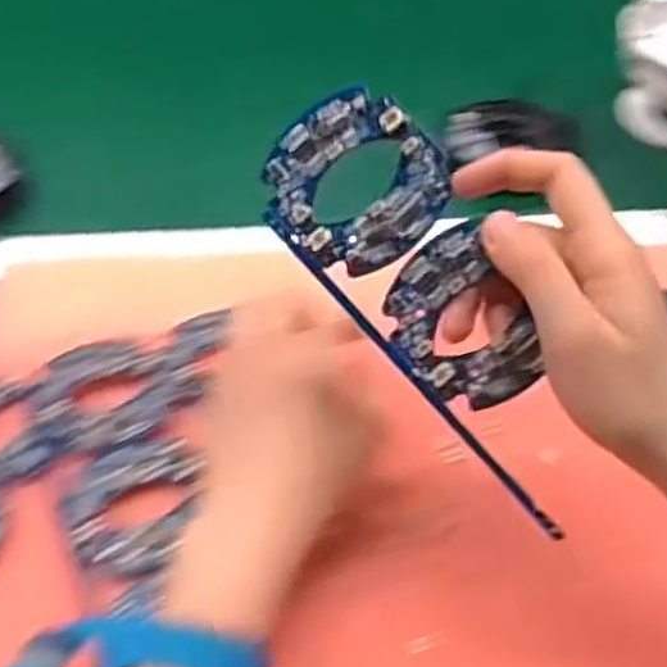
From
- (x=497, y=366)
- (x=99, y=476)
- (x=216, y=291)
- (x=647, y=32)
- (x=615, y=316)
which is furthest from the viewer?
(x=647, y=32)

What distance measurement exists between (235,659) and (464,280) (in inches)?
6.68

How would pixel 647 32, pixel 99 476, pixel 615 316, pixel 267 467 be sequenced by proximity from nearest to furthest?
pixel 615 316 → pixel 267 467 → pixel 99 476 → pixel 647 32

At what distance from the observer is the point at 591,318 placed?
11.77 inches

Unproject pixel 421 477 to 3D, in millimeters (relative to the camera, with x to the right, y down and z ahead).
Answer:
(44, 71, 429)

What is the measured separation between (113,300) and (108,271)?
0.024 metres

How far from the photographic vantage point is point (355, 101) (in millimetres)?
336

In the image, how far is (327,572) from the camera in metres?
0.417

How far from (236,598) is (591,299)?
17.9 centimetres

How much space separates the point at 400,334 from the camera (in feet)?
1.108

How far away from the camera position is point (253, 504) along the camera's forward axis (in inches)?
14.48

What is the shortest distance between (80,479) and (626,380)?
265 millimetres

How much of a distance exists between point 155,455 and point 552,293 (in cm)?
22.7

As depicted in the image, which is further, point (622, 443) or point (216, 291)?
point (216, 291)

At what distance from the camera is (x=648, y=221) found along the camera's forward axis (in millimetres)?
658

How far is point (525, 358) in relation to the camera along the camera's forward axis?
32.8cm

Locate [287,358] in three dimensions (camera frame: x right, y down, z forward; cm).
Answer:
(-2.0, 1.1, 40.1)

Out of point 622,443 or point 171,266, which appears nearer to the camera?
point 622,443

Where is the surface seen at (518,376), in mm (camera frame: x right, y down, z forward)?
(71, 17, 329)

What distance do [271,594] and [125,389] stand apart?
0.517 ft

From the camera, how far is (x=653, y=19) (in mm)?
639

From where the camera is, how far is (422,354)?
33.5 cm
